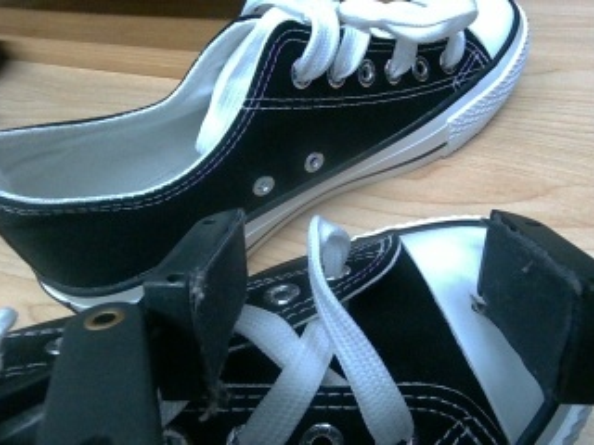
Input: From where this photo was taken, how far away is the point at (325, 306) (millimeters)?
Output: 99 millimeters
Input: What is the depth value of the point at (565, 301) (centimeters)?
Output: 6.7 centimeters
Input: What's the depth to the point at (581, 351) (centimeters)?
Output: 6.6 centimeters
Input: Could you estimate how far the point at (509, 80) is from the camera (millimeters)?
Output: 191 millimeters
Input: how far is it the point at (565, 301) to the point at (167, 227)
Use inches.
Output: 4.5 inches
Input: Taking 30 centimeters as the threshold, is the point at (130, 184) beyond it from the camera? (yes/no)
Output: no
